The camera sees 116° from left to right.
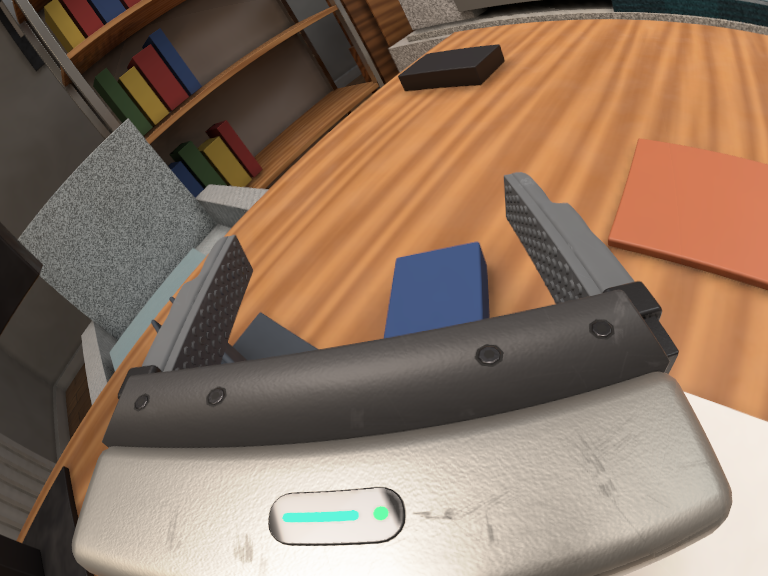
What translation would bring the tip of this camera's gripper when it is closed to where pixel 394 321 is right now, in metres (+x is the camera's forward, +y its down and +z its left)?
(0.077, 0.046, -0.012)

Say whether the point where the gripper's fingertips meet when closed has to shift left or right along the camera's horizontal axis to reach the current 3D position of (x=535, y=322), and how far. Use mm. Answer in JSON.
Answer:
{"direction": "right", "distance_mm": 32}

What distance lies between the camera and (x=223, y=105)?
140.4 centimetres

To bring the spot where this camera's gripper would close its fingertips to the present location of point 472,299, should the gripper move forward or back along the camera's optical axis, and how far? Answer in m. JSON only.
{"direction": "forward", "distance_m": 0.063}

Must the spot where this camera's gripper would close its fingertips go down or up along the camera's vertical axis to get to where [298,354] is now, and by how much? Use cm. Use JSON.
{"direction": "down", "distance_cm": 3.9}

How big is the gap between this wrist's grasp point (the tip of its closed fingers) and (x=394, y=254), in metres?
0.157

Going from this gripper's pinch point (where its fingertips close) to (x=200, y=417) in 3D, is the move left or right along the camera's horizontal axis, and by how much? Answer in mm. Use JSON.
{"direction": "left", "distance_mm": 28}

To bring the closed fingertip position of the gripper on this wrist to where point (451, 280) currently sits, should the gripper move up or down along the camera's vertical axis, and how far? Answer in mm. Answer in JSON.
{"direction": "down", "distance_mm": 22}

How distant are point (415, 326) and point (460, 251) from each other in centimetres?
6.0

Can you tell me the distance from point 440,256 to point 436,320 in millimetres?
51

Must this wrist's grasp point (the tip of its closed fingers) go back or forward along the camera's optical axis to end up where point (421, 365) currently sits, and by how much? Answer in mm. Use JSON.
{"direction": "back", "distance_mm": 89}

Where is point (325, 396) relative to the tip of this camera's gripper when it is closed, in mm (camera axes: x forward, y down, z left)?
(-90, 44, 4)

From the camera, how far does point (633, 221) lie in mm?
214

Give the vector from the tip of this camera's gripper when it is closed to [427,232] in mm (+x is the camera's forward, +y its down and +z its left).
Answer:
(156, -19, -41)

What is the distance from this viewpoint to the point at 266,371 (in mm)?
68

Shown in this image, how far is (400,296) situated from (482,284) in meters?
0.052

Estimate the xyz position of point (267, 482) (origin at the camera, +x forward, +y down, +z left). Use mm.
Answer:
(49, 29, 17)

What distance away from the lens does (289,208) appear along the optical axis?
44.3 centimetres

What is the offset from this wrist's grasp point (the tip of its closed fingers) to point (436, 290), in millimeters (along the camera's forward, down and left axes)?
(79, 28, -38)

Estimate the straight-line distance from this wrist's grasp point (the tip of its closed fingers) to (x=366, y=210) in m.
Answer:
0.221
